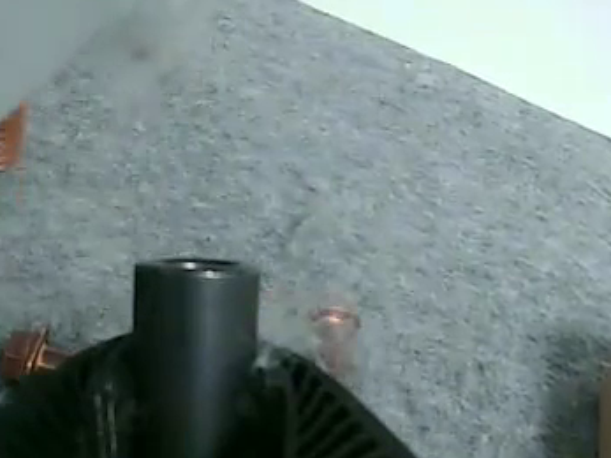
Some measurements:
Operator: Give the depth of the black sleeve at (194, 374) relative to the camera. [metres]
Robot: About 0.116 m
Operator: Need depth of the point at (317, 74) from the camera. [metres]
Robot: About 0.411 m
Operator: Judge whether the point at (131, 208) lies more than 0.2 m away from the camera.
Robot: Yes
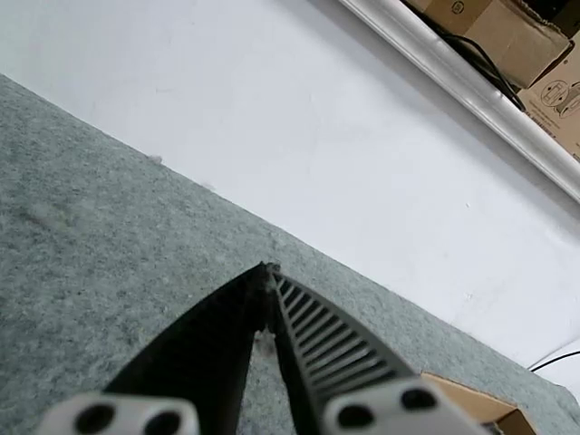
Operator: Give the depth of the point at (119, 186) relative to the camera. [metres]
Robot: About 0.361 m
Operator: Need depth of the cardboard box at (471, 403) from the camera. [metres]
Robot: About 0.392 m
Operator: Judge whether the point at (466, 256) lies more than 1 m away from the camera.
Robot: No
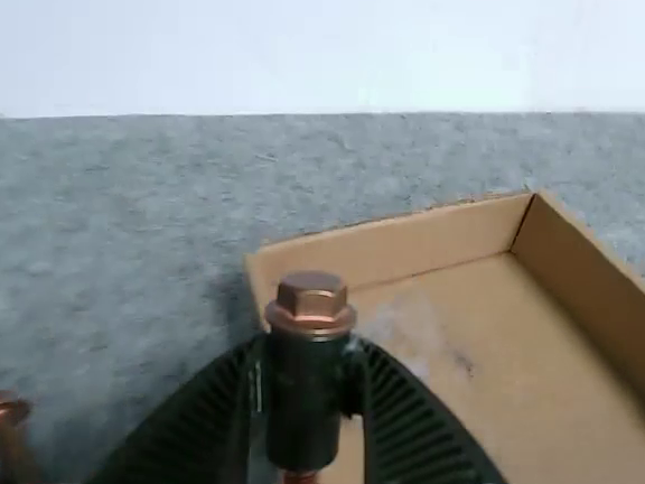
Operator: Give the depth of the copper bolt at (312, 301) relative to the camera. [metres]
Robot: About 0.111 m
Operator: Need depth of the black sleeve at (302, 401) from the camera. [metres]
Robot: About 0.113 m
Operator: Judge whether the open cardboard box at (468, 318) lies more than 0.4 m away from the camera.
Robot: No
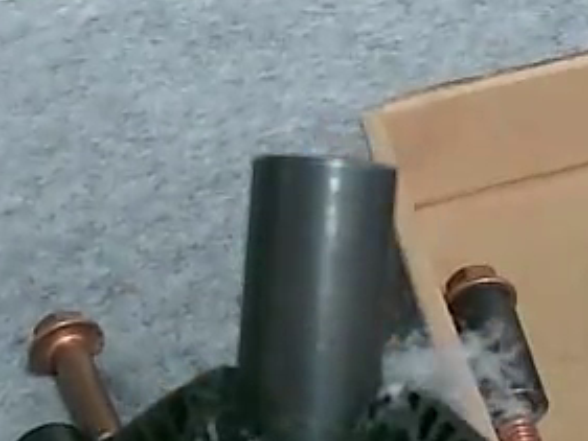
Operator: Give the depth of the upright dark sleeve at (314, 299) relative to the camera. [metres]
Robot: About 0.123 m
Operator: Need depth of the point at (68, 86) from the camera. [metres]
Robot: About 0.388 m
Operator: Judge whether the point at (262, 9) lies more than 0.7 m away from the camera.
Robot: No
